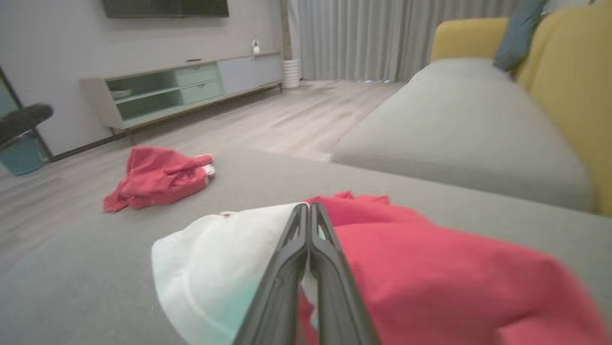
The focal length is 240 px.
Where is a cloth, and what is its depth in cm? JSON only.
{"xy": [169, 175], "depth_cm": 37.5}
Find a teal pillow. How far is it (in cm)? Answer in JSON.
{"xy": [513, 51], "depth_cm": 128.0}
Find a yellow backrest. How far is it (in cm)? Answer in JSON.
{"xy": [564, 75], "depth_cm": 73.5}
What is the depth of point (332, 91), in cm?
305.3
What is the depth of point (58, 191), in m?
1.29
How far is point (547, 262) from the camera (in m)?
0.10
